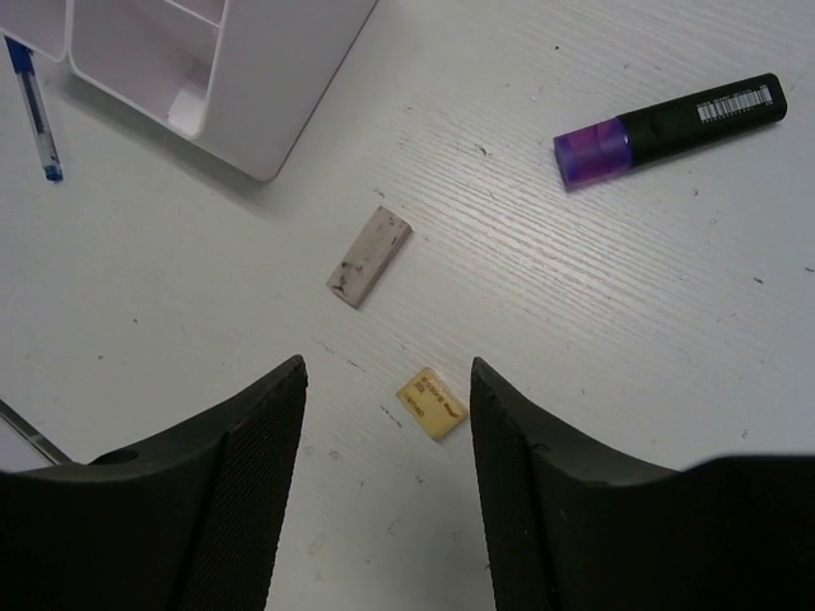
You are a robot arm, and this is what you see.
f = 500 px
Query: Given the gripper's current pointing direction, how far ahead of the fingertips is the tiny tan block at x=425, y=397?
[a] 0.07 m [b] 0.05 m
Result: [b] 0.05 m
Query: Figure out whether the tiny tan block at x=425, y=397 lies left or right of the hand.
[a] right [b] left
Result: [a] right
